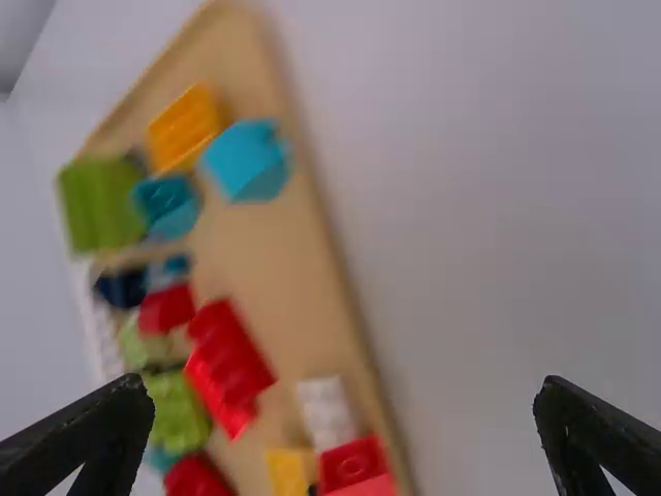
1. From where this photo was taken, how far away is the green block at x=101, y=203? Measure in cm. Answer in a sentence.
Relative to the camera, the green block at x=101, y=203 sits at a depth of 25.4 cm.
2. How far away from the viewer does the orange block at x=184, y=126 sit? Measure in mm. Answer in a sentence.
The orange block at x=184, y=126 is at a depth of 225 mm.
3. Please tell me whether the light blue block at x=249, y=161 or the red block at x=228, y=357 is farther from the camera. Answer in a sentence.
In this photo, of the light blue block at x=249, y=161 and the red block at x=228, y=357, the more distant one is the red block.
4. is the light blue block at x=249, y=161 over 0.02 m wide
Yep.
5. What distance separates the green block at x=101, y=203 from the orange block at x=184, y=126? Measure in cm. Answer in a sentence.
The segment joining the green block at x=101, y=203 and the orange block at x=184, y=126 has a length of 8.0 cm.
